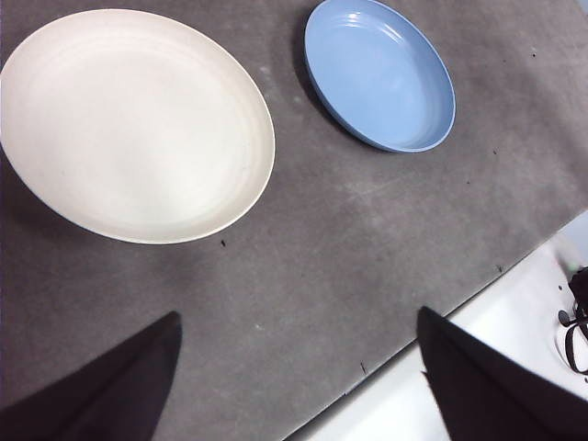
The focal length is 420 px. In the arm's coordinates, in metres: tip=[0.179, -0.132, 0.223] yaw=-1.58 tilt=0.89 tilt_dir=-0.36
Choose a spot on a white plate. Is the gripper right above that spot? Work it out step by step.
White plate: at (133, 124)
Going straight down, the gripper lands at: (187, 383)
Gap right in the image ≈ -0.068 m
Gap up in the image ≈ 0.189 m
Image right, in the arm's axes = (cos(yaw), sin(yaw)) = (cos(-1.58), sin(-1.58)) = (-0.009, -1.000)
Image up, in the arm's axes = (-sin(yaw), cos(yaw)) = (1.000, -0.009)
Move = gap right × image right + gap up × image up = -0.068 × (-0.009, -1.000) + 0.189 × (1.000, -0.009) = (0.190, 0.066) m
New position = tip + move = (0.179, -0.132) + (0.190, 0.066) = (0.369, -0.066) m
Distance to move = √(0.190² + 0.066²) = 0.201 m
Lined up (within 0.02 m)? 0.201 ≥ 0.02, so no
